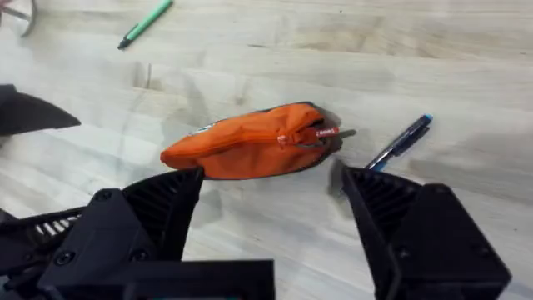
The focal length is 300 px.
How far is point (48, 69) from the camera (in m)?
0.688
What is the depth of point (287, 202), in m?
0.417
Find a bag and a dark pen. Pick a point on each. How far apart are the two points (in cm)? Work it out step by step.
Bag: pixel (265, 142), depth ≈ 34.8 cm
Dark pen: pixel (419, 128), depth ≈ 33.8 cm
Offset in the image plane ≈ 17.2 cm
Depth offset = 34.8 - 33.8 = 1.0 cm
Straight-line distance = sqrt(offset in the image plane^2 + depth offset^2) = sqrt(17.2^2 + 1.0^2) = 17.2 cm
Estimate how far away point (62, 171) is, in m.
0.654
